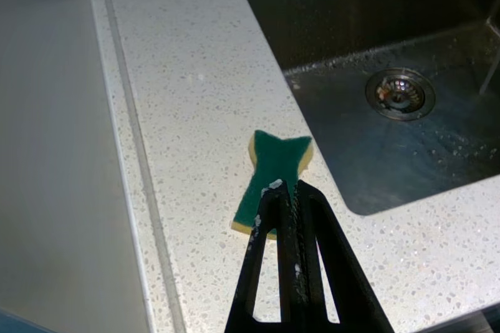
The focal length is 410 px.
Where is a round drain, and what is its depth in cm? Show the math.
Position in the image: (401, 98)
Endpoints: (366, 85), (435, 103)
Apparent span = √((435 - 366)² + (103 - 85)²) = 71 px
True span ≈ 11.9 cm
Distance from the camera = focal length × true span / apparent span = 410 × 11.9 / 71 = 68.7 cm
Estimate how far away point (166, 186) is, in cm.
35.8
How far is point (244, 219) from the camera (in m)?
0.319
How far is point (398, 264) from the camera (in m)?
0.319
